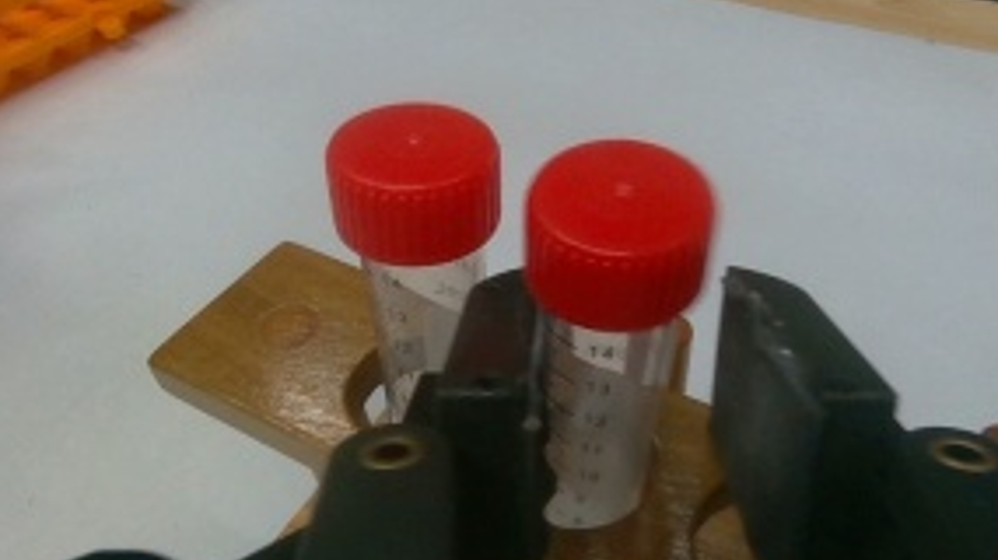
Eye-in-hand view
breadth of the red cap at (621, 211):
17 millimeters
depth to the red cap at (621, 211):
69 millimeters
